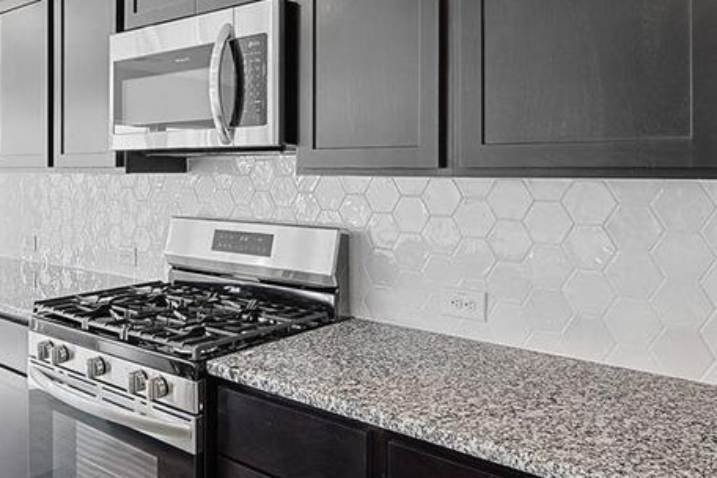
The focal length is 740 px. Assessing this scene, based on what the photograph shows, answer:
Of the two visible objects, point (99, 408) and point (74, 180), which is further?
point (74, 180)

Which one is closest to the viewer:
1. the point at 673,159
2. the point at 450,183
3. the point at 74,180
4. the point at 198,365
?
the point at 673,159

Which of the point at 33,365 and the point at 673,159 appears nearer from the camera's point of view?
the point at 673,159

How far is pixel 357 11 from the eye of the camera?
1.99 meters

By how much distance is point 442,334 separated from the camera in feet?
7.49

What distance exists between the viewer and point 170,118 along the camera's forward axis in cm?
241

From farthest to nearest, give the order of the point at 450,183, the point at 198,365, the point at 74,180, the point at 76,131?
the point at 74,180
the point at 76,131
the point at 450,183
the point at 198,365

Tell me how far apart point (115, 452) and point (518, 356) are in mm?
1153

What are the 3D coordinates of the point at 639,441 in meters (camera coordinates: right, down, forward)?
(0.50, 0.36, 1.51)

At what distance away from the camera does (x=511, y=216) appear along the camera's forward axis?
84.7 inches

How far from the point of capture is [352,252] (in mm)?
2472

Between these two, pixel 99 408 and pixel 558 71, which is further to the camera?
pixel 99 408

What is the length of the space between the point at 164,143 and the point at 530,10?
128 cm

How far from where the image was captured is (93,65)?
2.71 meters

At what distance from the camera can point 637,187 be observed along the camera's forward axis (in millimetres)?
1954

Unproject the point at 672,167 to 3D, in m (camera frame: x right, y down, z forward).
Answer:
(0.60, -0.15, 1.58)

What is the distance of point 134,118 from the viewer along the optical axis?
252cm

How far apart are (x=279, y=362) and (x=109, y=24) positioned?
1519 mm

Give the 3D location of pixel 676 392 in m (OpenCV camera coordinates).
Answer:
(0.69, 0.33, 1.83)

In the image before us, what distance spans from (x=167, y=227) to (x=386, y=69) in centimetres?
144

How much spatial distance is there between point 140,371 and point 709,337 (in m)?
1.39

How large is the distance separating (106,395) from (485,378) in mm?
1050

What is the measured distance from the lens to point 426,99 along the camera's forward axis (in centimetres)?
189
